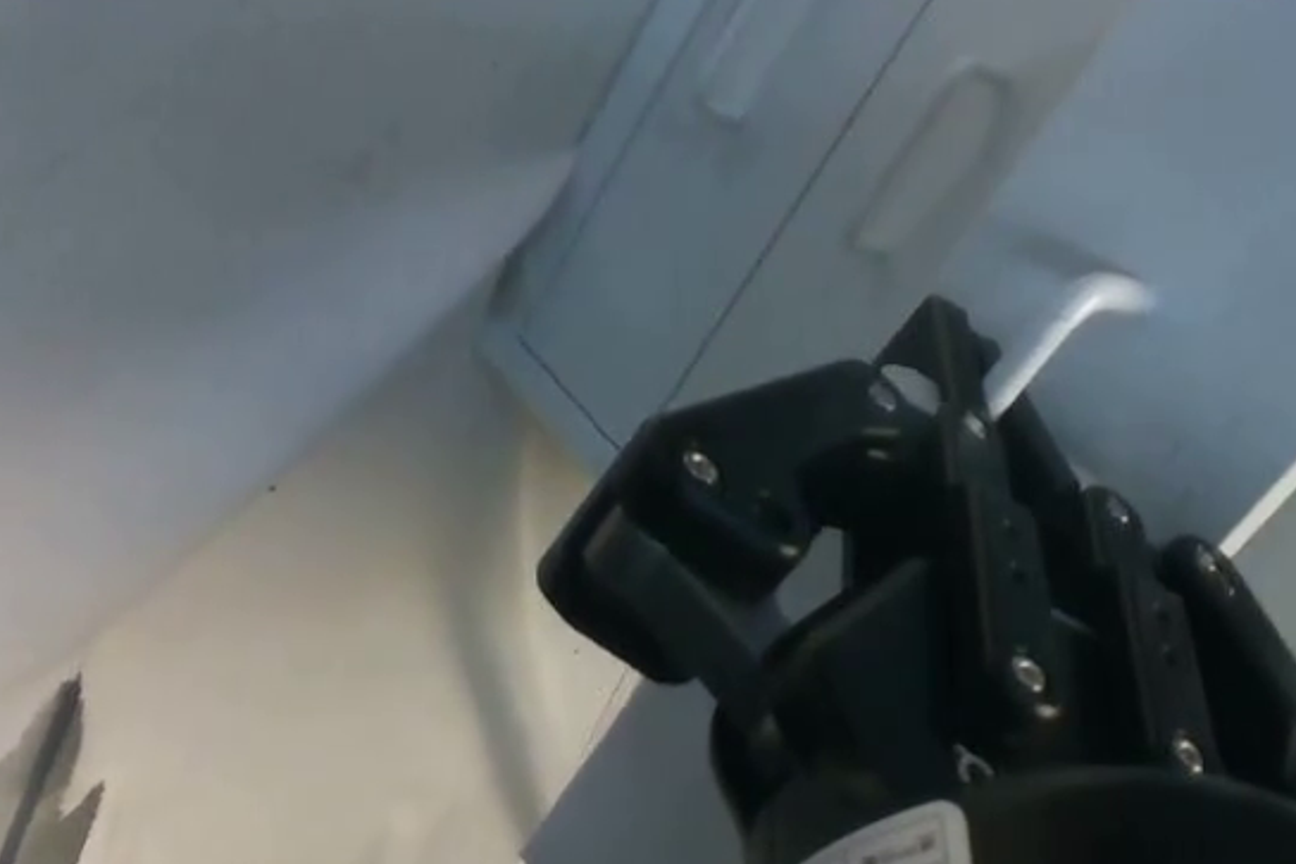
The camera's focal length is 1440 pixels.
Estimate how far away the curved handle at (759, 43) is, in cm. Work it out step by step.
Actual size ~ 2.1 cm
Edges: (728, 25), (779, 56)
Size in the image = sqrt((779 - 728)**2 + (56 - 25)**2) = 60 px
Depth = focal length * actual size / size in the image = 1440 * 2.1 / 60 = 50.4 cm
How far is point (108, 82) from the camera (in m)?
0.41
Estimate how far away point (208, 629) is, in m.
0.62
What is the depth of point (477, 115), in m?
0.51
